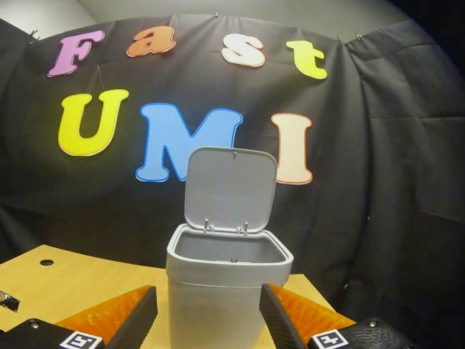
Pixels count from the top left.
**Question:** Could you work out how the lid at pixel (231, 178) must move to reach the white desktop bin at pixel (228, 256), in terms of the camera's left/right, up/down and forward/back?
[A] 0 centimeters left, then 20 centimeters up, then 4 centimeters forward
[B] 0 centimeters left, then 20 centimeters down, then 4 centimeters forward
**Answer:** B

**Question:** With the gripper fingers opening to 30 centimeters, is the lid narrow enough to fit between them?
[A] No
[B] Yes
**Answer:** B

